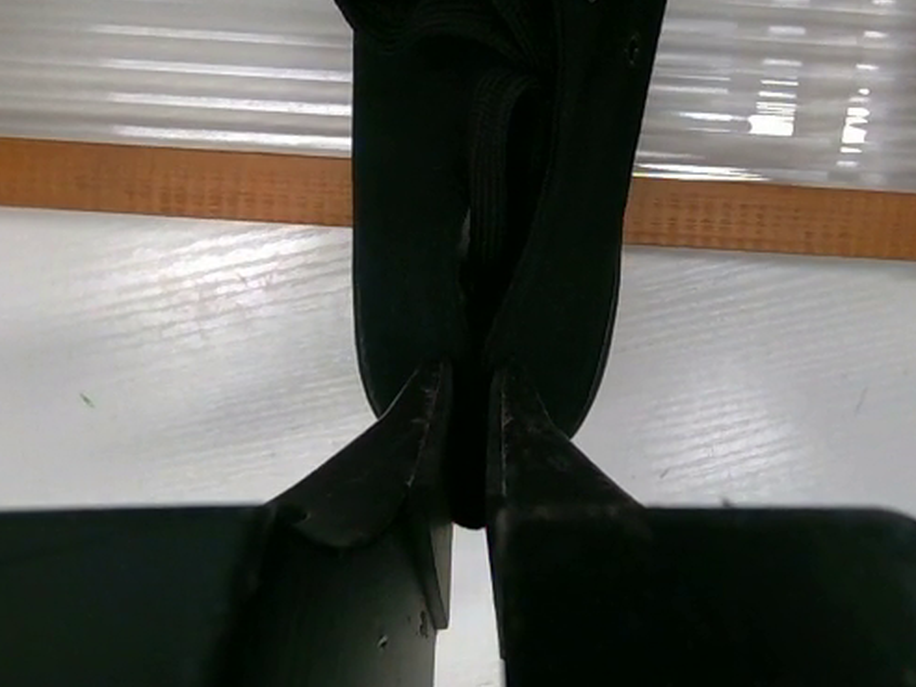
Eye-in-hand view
- What is the remaining forward travel for the fingers to reach the plain all-black canvas shoe at (482, 119)? Give it in metres. Reply in plain English.
- Looks like 0.035 m.
